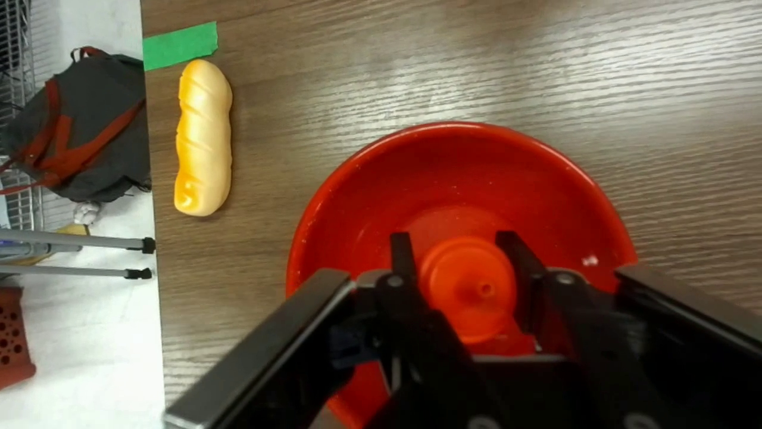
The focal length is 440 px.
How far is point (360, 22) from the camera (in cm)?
27.8
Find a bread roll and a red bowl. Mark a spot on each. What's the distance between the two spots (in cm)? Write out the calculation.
Bread roll: pixel (202, 183), depth ≈ 27.3 cm
Red bowl: pixel (453, 179), depth ≈ 24.5 cm
Offset in the image plane ≈ 15.2 cm
Depth offset = 27.3 - 24.5 = 2.8 cm
Total distance = √(offset in the image plane² + depth offset²) = √(15.2² + 2.8²) = 15.5 cm
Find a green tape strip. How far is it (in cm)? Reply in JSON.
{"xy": [170, 48], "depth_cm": 30.5}
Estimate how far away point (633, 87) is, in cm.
24.0
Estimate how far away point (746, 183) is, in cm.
22.6
